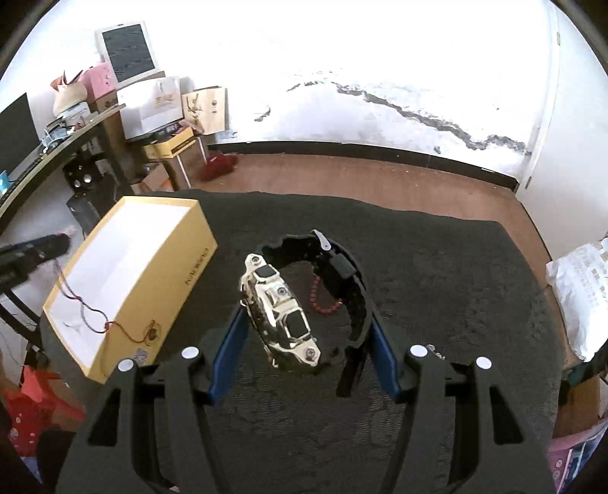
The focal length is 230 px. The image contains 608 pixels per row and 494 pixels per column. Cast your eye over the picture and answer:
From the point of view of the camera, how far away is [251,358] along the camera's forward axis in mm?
272

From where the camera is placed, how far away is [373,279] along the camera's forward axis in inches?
13.52

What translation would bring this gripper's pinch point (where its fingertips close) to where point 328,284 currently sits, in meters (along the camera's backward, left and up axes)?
(0.004, -0.012, 0.018)

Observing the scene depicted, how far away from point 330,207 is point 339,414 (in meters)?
0.368

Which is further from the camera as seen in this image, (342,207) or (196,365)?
(342,207)

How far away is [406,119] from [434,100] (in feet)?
0.791

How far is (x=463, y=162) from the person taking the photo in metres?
1.265

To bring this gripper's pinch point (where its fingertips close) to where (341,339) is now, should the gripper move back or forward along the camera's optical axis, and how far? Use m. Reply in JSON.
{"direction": "forward", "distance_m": 0.155}

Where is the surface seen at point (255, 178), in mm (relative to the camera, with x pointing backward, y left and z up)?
(-1402, 312, 446)

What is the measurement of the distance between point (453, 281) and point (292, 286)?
26.5cm

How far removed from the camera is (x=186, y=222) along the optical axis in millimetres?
310

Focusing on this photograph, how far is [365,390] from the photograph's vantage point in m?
0.236

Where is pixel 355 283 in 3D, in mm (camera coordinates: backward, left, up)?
(-112, -25, -17)

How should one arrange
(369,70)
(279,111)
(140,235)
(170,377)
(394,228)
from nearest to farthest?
1. (170,377)
2. (394,228)
3. (140,235)
4. (369,70)
5. (279,111)

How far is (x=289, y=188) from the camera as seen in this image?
130.2 centimetres

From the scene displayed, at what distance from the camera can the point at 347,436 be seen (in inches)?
7.86

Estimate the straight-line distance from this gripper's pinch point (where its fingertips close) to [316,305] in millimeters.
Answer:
195

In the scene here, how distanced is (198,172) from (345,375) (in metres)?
1.634

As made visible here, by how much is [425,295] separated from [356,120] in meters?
1.338

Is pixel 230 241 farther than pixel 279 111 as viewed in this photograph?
No

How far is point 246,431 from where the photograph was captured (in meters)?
0.207

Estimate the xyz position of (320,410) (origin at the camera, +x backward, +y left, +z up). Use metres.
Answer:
(-0.224, -0.018, -0.188)

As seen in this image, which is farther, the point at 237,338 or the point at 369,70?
the point at 369,70

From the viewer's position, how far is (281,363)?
0.091 metres

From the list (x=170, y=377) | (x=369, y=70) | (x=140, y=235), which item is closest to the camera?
(x=170, y=377)

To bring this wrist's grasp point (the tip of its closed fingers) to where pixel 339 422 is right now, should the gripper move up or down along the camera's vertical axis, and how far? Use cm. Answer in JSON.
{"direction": "down", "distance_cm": 16.3}

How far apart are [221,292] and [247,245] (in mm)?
102
